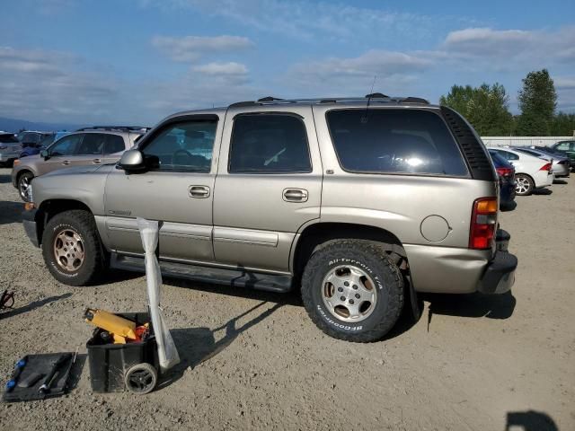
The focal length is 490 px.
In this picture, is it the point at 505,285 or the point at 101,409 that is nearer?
the point at 101,409

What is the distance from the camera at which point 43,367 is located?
11.6 ft

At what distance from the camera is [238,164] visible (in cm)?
446

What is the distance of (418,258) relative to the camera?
381 centimetres

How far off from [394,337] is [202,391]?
68.9 inches

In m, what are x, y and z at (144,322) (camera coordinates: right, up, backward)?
(-1.07, -0.80, -3.68)

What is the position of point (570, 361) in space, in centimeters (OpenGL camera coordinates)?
(221, -114, -384)

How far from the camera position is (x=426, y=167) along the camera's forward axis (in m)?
3.83

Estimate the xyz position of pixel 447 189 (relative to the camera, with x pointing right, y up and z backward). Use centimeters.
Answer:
(120, 19, -368)

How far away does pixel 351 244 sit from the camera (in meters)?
4.05

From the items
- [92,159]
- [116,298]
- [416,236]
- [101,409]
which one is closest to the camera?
[101,409]

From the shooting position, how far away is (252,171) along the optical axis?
4395 mm

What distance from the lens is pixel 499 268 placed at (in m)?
3.80

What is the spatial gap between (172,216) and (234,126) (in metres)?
1.02

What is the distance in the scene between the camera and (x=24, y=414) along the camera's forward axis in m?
3.06

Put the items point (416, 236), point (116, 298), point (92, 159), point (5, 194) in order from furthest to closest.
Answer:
1. point (5, 194)
2. point (92, 159)
3. point (116, 298)
4. point (416, 236)

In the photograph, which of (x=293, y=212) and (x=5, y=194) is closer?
(x=293, y=212)

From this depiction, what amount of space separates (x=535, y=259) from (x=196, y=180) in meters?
5.01

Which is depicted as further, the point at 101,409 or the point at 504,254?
the point at 504,254

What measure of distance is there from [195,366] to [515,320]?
9.92 ft

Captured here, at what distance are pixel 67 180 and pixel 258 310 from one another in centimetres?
244

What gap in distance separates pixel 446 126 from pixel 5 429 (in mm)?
3619

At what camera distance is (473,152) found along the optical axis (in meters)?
3.76
